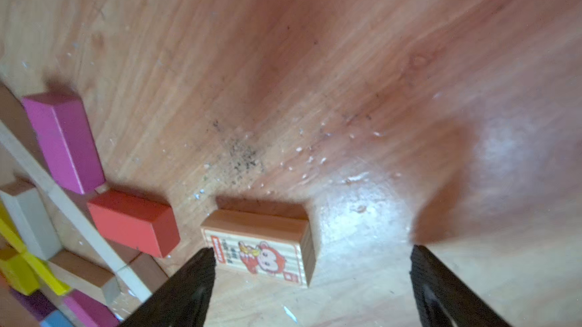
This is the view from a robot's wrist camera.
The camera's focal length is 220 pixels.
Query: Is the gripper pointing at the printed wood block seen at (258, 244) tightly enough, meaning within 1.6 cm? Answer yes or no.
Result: no
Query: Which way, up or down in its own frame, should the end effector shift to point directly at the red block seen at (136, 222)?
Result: down
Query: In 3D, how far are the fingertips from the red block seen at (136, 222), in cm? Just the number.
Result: 12.5
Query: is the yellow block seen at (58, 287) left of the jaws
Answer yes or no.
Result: yes
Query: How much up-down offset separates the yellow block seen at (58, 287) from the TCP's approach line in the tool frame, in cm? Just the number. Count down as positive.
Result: 16.1
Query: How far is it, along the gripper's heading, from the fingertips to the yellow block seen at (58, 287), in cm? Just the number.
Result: 8.2
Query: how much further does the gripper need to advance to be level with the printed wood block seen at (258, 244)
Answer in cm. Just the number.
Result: 1.6
